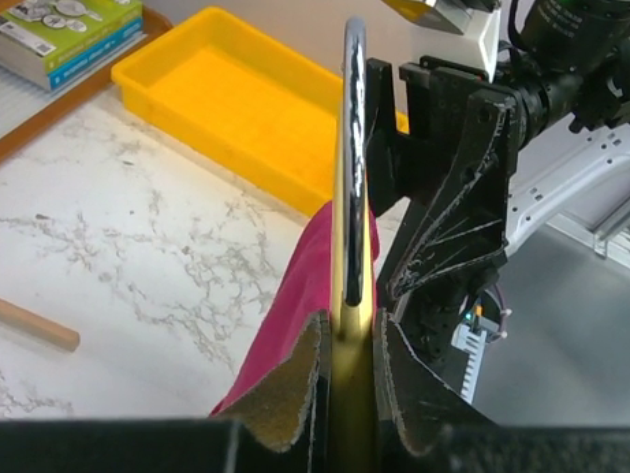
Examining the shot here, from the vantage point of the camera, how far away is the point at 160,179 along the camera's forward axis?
719 millimetres

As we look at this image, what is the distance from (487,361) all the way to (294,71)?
1.756ft

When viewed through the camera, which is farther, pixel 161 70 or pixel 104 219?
pixel 161 70

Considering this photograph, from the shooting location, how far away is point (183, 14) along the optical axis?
954 mm

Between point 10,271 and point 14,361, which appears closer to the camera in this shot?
point 14,361

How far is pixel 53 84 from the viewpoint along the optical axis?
2.406 feet

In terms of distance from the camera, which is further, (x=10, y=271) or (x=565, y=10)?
(x=10, y=271)

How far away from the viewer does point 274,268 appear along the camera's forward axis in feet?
2.249

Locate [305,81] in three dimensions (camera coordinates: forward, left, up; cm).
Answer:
(87.6, 1.4, 25.0)

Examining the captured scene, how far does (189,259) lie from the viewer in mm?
661

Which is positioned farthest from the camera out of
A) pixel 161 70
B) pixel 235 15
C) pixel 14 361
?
pixel 235 15

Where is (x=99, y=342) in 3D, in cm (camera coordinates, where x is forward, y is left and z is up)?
(57.1, 22.3, -11.0)

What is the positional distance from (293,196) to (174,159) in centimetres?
16.9

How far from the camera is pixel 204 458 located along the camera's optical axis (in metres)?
0.036

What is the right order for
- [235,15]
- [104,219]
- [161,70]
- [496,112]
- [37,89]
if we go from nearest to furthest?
1. [496,112]
2. [104,219]
3. [37,89]
4. [161,70]
5. [235,15]

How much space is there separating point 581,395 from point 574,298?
166 millimetres

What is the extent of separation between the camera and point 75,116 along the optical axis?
74.4 cm

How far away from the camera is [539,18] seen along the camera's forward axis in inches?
12.14

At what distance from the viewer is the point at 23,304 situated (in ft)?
1.886

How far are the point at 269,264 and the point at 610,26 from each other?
47.9 centimetres

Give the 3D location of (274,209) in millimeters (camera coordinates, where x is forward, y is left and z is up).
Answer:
(742, 54, 36)

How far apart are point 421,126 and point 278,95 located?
58.0 cm

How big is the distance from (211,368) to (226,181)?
0.896 ft
